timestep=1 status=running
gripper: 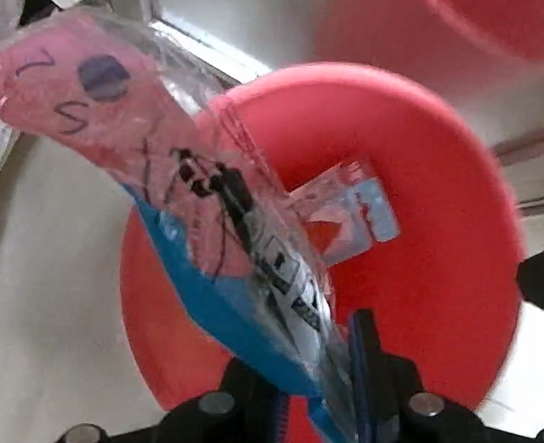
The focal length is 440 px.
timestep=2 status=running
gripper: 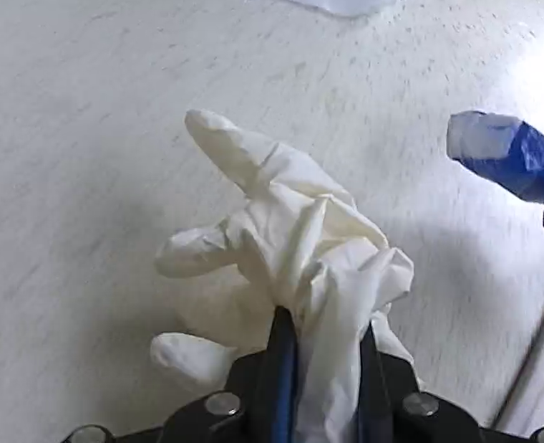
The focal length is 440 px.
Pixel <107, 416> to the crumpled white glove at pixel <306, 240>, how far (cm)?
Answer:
11.5 cm or so.
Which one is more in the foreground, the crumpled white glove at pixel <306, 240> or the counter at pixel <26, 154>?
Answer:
Going with the crumpled white glove.
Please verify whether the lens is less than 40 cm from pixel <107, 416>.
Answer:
yes
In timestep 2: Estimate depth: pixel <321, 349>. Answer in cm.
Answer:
It's roughly 10.0 cm from the lens.
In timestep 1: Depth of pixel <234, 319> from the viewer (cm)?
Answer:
It's 7.8 cm away.
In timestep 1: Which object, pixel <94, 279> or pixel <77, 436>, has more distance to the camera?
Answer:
Pixel <94, 279>, it's more distant.
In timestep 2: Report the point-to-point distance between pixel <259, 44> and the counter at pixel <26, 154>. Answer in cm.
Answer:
The distance is about 14.2 cm.
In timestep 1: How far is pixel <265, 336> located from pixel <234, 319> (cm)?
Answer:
My estimate is 0.8 cm.
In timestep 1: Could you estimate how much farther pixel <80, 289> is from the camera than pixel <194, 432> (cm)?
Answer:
Just about 27.3 cm.
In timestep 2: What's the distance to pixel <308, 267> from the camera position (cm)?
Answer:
That's 11.6 cm.
